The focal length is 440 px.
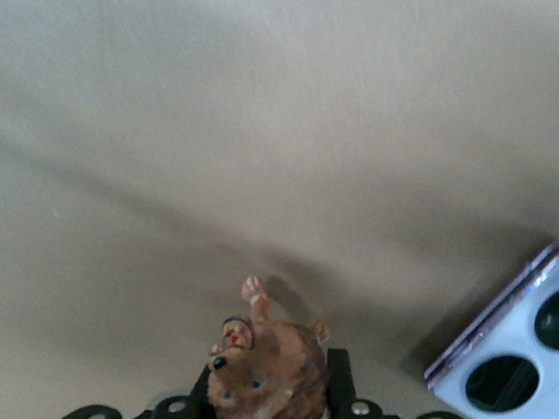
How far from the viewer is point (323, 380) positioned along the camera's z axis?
119mm

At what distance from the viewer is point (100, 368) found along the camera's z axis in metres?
0.196

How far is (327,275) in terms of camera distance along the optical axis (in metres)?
0.180

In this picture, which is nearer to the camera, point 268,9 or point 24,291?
point 268,9

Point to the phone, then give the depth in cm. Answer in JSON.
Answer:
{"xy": [550, 353], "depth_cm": 17.3}

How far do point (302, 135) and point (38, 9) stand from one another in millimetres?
98

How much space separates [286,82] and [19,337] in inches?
6.06

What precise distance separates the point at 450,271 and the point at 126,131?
0.453ft

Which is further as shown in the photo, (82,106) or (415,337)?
(415,337)

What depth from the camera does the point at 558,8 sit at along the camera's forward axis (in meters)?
0.149

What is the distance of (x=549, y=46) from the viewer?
15.2 cm

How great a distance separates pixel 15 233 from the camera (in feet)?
0.585

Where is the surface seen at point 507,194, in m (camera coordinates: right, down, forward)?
(0.090, -0.006, 0.168)

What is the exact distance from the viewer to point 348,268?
17.9cm

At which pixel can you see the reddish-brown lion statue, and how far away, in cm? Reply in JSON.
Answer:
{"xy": [272, 387], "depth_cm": 10.9}

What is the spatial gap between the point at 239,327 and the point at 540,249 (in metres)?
0.133

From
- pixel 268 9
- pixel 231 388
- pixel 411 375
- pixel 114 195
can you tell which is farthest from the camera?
pixel 411 375

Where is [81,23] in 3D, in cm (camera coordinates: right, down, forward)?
(-6.7, -6.3, 15.5)

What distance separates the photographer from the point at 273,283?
0.182 metres
